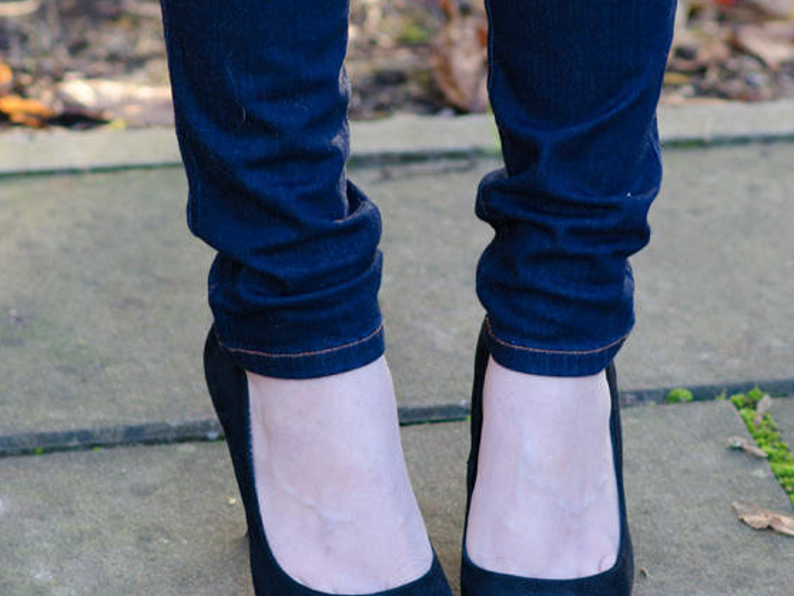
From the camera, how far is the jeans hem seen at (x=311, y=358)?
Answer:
That's 38.9 in.
